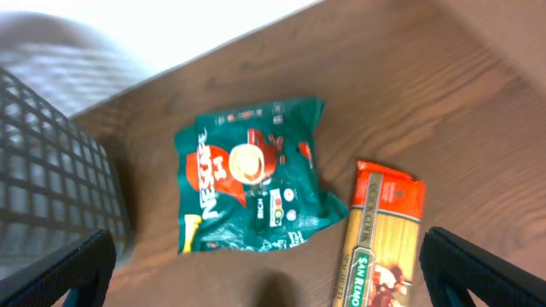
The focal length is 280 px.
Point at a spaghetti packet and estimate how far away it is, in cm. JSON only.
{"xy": [376, 272], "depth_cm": 34.0}
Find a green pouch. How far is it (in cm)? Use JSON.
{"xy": [257, 205], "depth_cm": 36.4}
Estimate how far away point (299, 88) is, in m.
0.493
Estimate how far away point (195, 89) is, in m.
0.526
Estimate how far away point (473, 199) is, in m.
0.380
